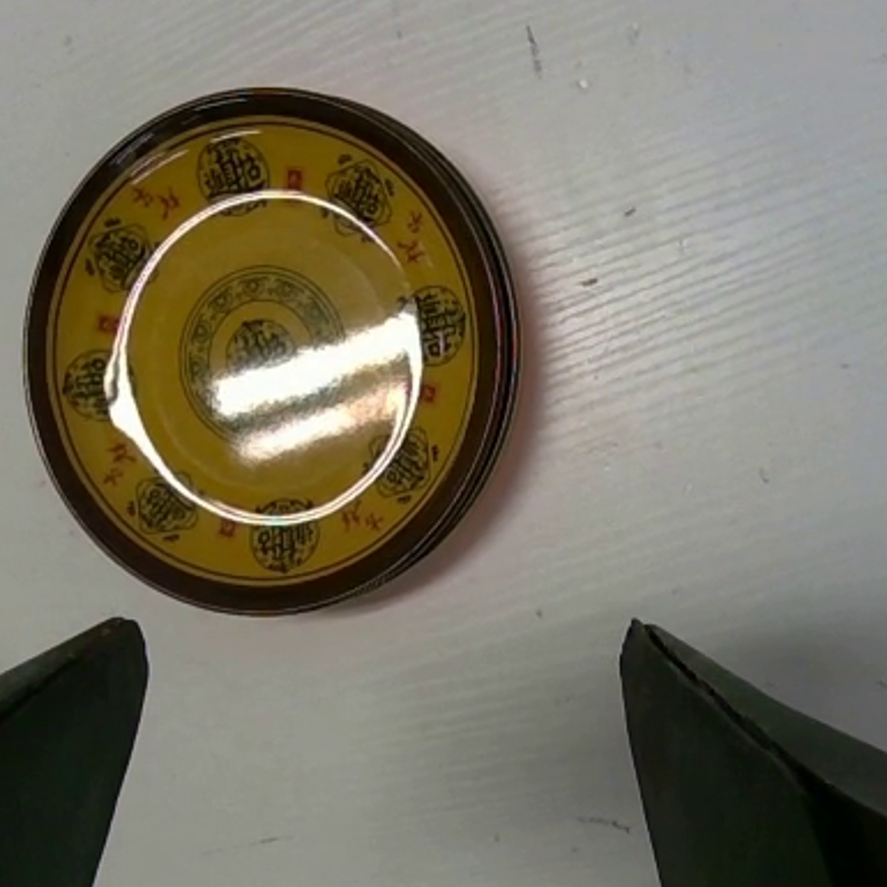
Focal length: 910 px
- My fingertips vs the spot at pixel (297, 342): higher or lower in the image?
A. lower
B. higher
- A
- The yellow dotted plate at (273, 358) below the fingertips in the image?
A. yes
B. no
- B
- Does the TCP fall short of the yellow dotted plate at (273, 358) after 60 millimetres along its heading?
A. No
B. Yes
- B
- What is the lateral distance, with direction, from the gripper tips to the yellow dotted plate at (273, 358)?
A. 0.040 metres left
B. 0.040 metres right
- A
